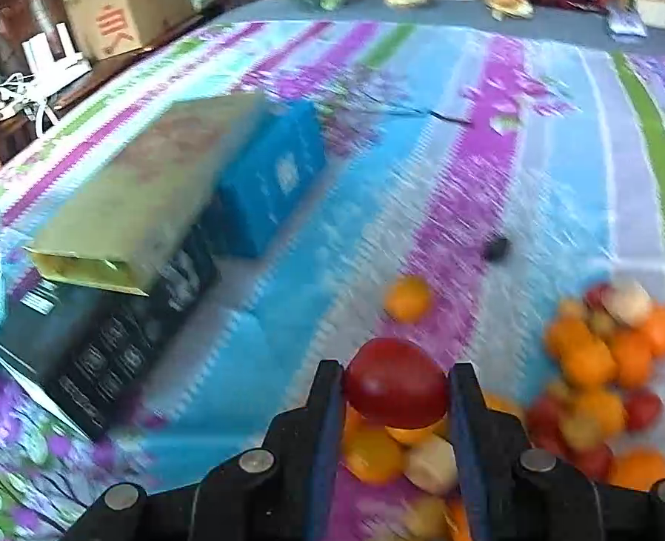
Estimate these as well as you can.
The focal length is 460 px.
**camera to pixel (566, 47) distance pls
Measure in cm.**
74.0cm

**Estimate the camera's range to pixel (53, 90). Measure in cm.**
124.8cm

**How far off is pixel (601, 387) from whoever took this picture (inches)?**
9.8in

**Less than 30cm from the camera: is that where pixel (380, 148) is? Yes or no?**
no

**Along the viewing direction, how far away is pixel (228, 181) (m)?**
0.363m

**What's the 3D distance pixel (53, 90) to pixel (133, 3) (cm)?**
42.7cm

